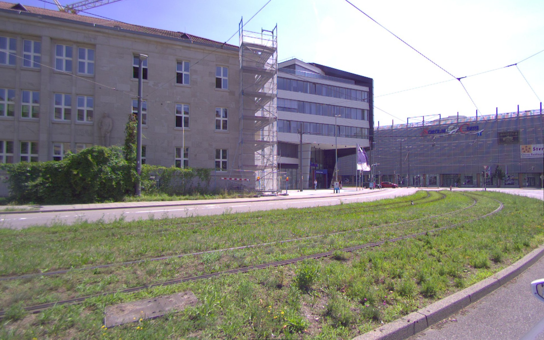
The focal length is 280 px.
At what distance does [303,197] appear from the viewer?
22.2 meters

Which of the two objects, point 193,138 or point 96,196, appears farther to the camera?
point 193,138

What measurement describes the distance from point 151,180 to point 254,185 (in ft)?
26.3

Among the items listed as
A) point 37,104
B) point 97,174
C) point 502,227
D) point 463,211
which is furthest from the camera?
point 37,104

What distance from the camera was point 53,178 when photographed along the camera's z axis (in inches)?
608

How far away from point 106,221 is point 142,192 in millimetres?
9539

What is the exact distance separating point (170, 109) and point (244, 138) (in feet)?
20.9

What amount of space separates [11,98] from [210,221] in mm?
23374

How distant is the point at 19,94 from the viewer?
19.7m

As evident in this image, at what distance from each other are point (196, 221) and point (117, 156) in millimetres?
11416

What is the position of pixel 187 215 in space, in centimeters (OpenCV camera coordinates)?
(-318, 153, 1028)

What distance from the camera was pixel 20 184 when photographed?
49.0 ft

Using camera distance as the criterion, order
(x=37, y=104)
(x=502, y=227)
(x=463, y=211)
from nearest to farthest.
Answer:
(x=502, y=227), (x=463, y=211), (x=37, y=104)

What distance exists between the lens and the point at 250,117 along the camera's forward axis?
24.0m

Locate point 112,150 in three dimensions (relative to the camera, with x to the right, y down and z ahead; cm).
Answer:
(-992, -130, 1715)

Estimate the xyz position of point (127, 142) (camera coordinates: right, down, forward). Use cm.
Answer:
(-973, -191, 1851)

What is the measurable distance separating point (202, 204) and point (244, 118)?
438 inches

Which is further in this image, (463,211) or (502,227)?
(463,211)

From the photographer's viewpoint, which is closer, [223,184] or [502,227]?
[502,227]

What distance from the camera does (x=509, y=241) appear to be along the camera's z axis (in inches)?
235

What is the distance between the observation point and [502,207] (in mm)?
14587

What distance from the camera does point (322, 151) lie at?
205 feet

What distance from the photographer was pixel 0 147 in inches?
936
